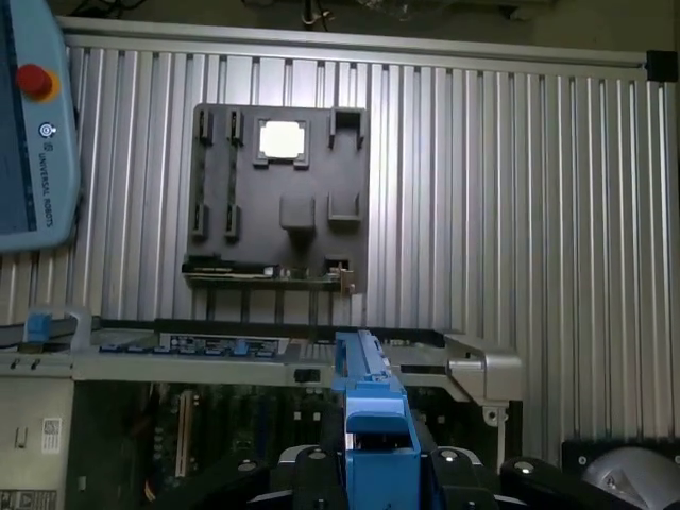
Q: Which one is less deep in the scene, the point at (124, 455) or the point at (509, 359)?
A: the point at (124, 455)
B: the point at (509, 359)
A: B
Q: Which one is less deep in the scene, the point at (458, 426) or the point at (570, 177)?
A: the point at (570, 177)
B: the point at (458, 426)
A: B
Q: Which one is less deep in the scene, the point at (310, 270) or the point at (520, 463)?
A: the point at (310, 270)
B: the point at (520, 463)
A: B
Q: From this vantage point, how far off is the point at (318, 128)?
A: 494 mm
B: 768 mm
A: A
